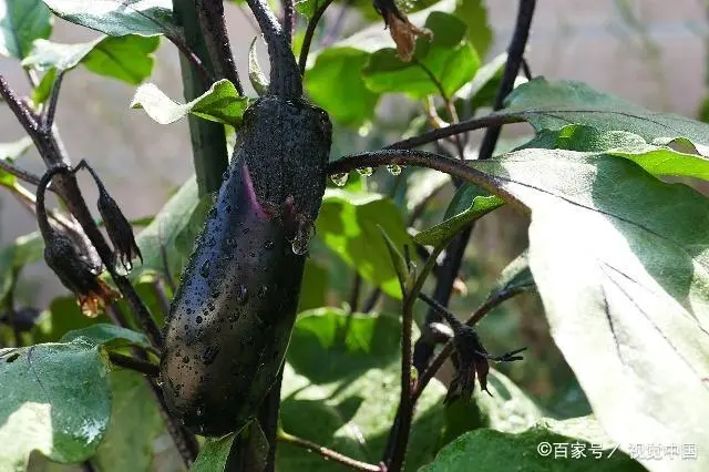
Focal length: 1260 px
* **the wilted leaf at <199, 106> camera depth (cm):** 40.7
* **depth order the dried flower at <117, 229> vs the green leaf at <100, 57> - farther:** green leaf
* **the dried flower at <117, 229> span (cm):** 3.3
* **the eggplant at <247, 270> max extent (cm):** 12.0
